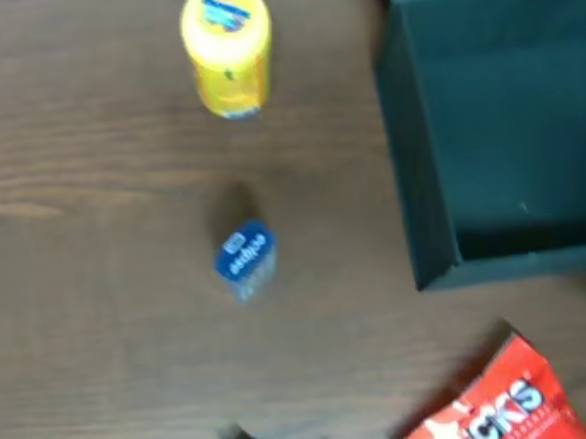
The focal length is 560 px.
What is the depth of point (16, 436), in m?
0.40
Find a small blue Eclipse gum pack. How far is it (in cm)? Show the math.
Location: (243, 263)
Edges: (224, 279), (274, 237)
Span in the image = √((274 − 224)² + (279 − 237)²) = 65 px
Actual span ≈ 3.9 cm
Depth = focal length × actual span ÷ span in the image = 560 × 3.9 ÷ 65 = 33.6 cm
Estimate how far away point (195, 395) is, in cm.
39.5
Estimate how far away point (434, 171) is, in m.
0.34
